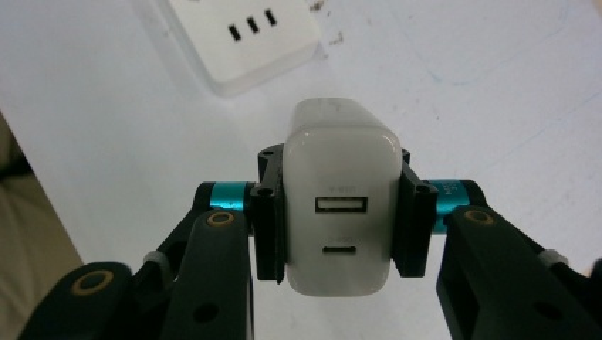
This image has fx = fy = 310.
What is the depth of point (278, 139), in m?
0.24
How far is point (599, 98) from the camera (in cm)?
29.4
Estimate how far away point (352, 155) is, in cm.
8.5
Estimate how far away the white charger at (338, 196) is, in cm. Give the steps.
Physical size ~ 3.2 cm
Endpoints: (286, 196), (396, 196)
Size in the image = 396 - 286 = 110 px
Distance = focal length * physical size / size in the image = 310 * 3.2 / 110 = 9.0 cm
